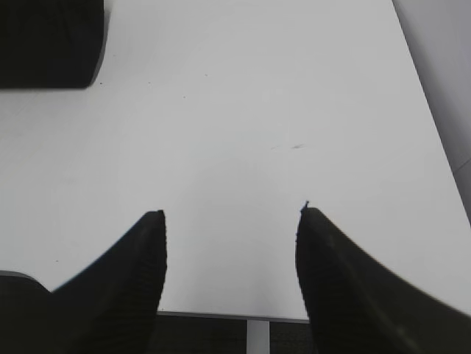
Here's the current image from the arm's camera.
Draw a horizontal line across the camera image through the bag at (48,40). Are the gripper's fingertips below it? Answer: yes
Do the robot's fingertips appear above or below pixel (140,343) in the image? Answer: above
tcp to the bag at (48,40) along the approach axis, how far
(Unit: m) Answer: around 0.283 metres
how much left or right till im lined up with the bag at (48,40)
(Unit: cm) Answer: left: 17.8 centimetres
